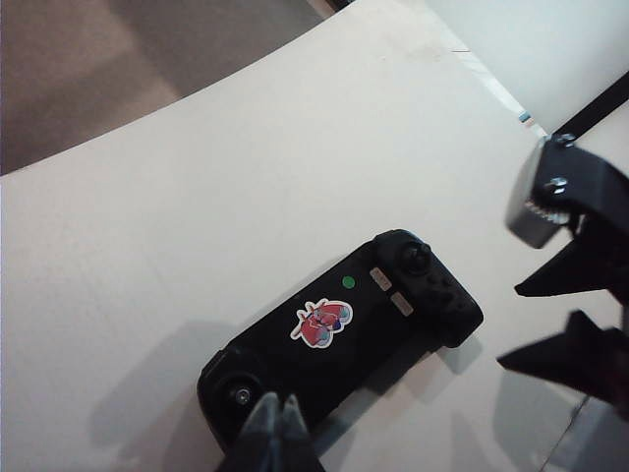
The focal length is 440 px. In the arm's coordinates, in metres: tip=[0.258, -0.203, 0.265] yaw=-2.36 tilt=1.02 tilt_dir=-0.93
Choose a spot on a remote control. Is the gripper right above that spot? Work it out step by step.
Remote control: at (315, 348)
Where the gripper would land: (225, 461)
Error right in the picture ~ 0.054 m
Error up in the picture ~ 0.073 m
Picture right, in the arm's axes = (cos(yaw), sin(yaw)) = (cos(-2.36), sin(-2.36)) = (-0.710, -0.704)
Picture up, in the arm's axes = (-sin(yaw), cos(yaw)) = (0.704, -0.710)
Move = error right * picture right + error up * picture up = 0.054 * (-0.710, -0.704) + 0.073 * (0.704, -0.710) = (0.013, -0.090) m
New position = tip + move = (0.258, -0.203) + (0.013, -0.090) = (0.271, -0.293) m
Distance to move = sqrt(0.013**2 + (-0.090)**2) = 0.091 m
Lined up (within 0.02 m)? 0.091 >= 0.02, so no
